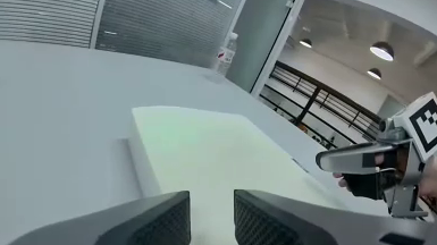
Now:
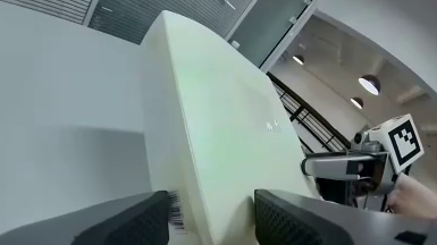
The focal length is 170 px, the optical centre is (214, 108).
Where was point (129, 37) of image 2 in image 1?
[137, 52]
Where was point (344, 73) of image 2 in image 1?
[354, 46]
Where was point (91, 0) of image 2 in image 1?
[92, 27]
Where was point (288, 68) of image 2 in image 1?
[298, 53]
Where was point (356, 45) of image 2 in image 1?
[360, 15]
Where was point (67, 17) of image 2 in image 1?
[74, 43]
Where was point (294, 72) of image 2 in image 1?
[304, 55]
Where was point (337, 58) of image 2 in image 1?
[344, 32]
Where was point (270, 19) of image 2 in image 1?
[267, 9]
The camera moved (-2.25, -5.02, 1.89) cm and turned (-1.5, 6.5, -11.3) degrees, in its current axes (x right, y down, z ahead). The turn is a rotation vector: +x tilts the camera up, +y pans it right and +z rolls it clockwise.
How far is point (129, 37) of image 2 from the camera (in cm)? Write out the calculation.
Match in image 1: (137, 52)
Lens distortion: too large to triangulate
Depth by eye ≈ 107.7 cm
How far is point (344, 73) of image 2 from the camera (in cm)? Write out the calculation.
Match in image 1: (354, 46)
Lens distortion: too large to triangulate
Depth by eye ≈ 400.2 cm
